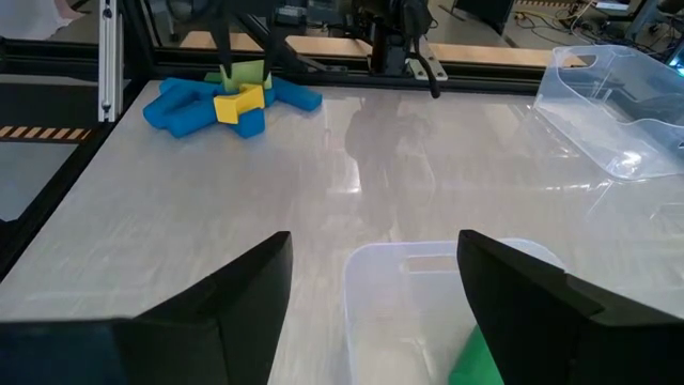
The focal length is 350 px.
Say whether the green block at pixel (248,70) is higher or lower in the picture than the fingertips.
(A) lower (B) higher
B

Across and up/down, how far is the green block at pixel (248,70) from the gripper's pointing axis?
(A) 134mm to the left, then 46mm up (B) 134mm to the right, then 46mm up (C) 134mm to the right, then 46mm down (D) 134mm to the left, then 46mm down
A

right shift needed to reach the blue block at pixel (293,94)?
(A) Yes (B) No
B

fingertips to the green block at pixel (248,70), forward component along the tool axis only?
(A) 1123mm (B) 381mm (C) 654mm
B

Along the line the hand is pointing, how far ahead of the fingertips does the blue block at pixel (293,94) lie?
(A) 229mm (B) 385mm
B

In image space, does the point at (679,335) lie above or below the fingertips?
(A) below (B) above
A

